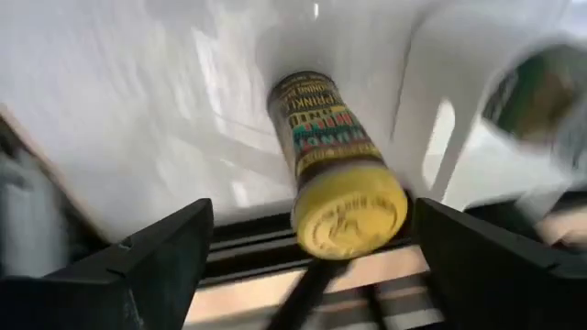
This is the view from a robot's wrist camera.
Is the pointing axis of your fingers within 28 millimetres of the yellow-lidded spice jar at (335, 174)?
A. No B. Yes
B.
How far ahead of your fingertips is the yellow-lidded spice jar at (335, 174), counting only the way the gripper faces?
16 millimetres
